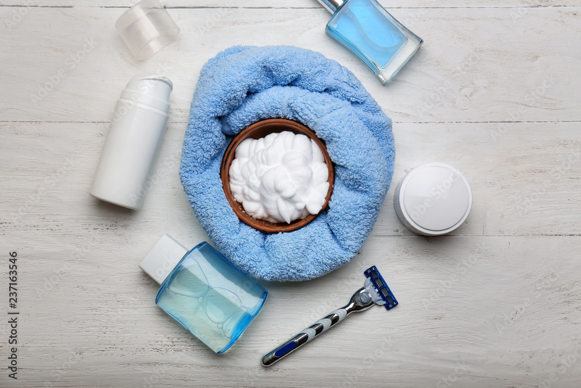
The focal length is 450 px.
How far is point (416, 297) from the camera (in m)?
0.440
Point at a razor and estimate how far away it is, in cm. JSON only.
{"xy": [323, 324], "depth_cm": 41.7}
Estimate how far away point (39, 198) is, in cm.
44.2
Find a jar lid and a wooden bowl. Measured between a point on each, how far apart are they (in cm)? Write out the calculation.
Jar lid: at (433, 199), depth ≈ 39.1 cm
Wooden bowl: at (258, 134), depth ≈ 40.9 cm
Gap in the image plane ≈ 16.6 cm
Depth gap = 40.9 - 39.1 = 1.8 cm
Distance = sqrt(gap in the image plane^2 + depth gap^2) = sqrt(16.6^2 + 1.8^2) = 16.7 cm
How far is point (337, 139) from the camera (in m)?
0.377
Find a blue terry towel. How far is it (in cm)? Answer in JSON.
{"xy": [319, 110], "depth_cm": 38.0}
